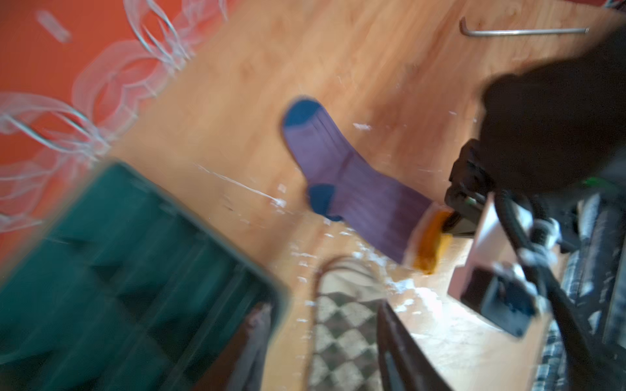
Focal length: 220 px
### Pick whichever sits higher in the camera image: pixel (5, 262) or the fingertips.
Pixel (5, 262).

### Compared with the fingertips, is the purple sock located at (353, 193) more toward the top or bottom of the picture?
Top.

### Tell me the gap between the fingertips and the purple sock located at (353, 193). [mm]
235 mm.

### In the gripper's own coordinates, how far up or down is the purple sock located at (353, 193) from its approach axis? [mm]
Down by 61 mm.

